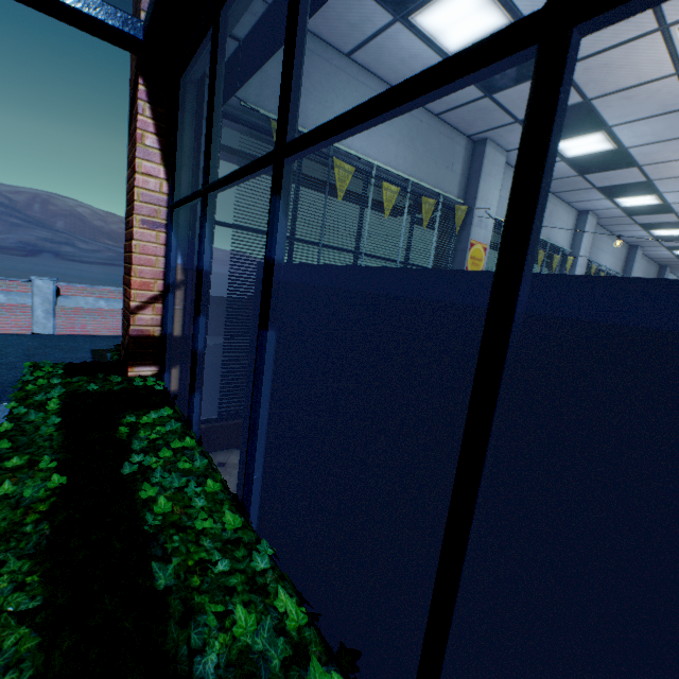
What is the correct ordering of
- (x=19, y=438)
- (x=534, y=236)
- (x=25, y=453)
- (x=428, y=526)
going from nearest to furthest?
(x=534, y=236)
(x=428, y=526)
(x=25, y=453)
(x=19, y=438)

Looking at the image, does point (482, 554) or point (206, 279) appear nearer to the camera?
point (482, 554)

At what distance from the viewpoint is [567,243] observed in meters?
9.07

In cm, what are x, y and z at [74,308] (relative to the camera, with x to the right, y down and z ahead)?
(-761, -90, 976)

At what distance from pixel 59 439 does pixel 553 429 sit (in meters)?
2.53

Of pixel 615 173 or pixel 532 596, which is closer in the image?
pixel 532 596

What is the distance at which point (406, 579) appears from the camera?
1.42m

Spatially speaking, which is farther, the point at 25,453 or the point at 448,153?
the point at 448,153

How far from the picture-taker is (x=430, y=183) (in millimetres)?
5531

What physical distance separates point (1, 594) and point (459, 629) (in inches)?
60.3

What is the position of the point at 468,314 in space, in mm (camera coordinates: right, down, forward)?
(458, -89, 1206)

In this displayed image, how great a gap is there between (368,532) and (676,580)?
1.10 metres

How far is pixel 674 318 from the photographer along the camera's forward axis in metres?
0.79

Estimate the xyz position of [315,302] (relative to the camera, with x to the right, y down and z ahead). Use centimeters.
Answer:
(-14, -21, 198)

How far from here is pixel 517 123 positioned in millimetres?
5215

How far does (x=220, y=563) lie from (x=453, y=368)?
1140 mm

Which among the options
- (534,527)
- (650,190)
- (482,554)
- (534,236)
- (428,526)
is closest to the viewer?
(534,236)

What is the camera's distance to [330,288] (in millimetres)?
1863

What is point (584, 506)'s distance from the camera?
927 mm

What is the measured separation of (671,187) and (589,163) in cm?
213

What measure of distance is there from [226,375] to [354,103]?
151 inches

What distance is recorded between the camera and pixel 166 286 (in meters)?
3.25

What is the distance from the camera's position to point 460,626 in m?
1.22
